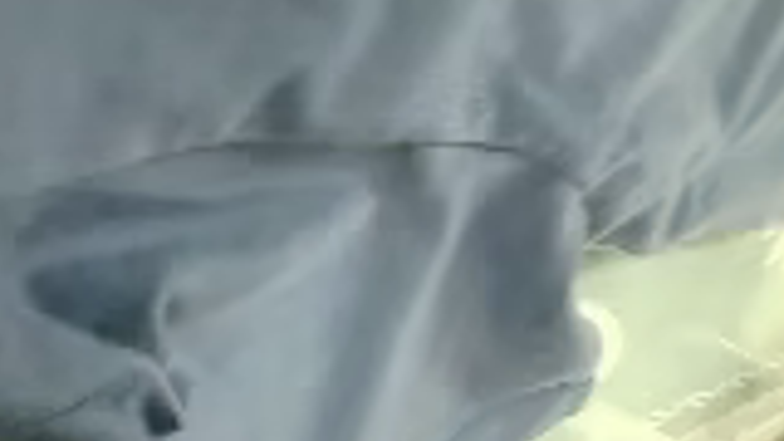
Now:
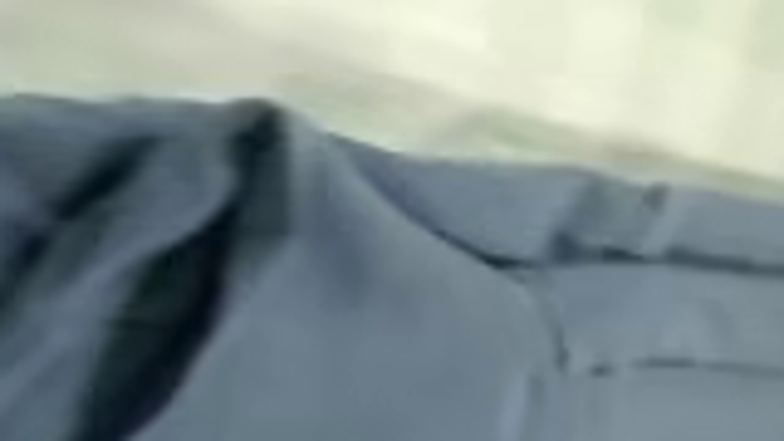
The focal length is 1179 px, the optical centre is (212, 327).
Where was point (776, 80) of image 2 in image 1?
out of view
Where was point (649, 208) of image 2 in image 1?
out of view
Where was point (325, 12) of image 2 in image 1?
out of view
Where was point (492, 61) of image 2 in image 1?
out of view
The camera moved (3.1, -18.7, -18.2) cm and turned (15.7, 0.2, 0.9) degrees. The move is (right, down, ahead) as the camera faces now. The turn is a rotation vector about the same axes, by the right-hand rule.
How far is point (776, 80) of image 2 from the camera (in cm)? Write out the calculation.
Match in image 1: out of view, so can't triangulate
Depth ≈ 44.1 cm
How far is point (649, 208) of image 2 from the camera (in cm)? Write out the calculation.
Match in image 1: out of view, so can't triangulate
Depth ≈ 40.9 cm
